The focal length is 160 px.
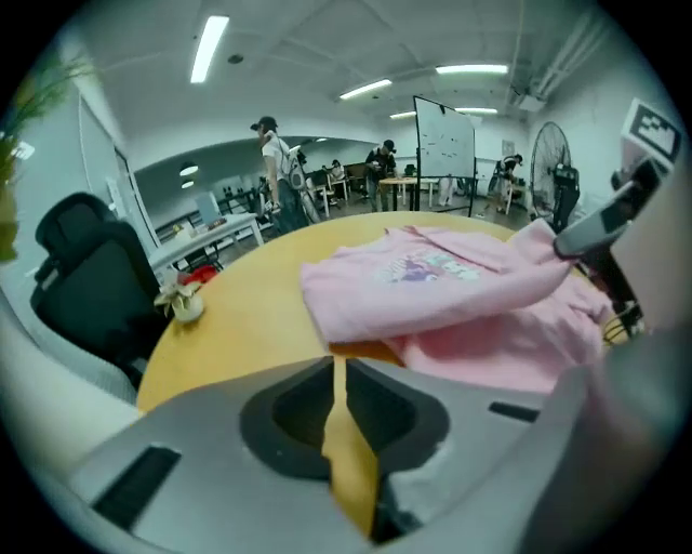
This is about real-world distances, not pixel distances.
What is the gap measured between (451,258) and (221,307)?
481mm

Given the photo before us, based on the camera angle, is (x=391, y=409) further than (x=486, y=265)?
No

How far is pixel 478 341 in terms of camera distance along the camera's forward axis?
14.4 centimetres

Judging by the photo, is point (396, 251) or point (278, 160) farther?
point (278, 160)

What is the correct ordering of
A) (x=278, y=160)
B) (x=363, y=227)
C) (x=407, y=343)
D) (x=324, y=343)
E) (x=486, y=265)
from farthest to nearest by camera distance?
(x=278, y=160)
(x=363, y=227)
(x=486, y=265)
(x=324, y=343)
(x=407, y=343)

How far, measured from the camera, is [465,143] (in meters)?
1.449

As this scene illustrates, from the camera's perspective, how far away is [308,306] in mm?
246

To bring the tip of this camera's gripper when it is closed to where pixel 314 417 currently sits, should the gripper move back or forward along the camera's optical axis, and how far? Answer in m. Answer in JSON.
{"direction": "back", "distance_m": 0.030}

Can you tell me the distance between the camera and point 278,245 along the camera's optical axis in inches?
20.19

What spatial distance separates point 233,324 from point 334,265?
8.14 inches

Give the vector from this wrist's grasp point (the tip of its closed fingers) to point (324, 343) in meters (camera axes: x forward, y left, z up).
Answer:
(0.085, 0.031, -0.031)

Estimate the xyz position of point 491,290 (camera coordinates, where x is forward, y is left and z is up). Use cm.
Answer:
(14.0, -16.1, -1.5)

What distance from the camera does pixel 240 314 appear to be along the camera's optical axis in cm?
25.9

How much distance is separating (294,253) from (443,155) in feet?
6.957

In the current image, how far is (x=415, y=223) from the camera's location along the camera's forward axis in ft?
1.652

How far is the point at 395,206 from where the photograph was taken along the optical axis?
9.012 feet

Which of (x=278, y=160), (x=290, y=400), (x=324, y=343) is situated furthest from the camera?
(x=278, y=160)

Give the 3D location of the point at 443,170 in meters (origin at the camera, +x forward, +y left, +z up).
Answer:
(1.539, -1.190, 1.255)

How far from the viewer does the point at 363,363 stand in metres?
0.098

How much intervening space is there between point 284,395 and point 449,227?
1.836 ft

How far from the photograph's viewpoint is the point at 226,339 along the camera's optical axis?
21.4 cm

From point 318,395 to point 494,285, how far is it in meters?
0.201

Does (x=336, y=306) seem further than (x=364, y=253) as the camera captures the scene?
No

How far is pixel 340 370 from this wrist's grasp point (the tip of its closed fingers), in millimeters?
73

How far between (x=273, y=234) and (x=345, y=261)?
10.974 ft

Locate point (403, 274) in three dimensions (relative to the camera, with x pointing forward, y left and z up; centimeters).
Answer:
(27.9, -10.8, 0.4)

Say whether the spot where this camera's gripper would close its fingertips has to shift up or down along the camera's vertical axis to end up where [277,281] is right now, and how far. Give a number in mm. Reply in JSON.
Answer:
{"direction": "up", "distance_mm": 42}
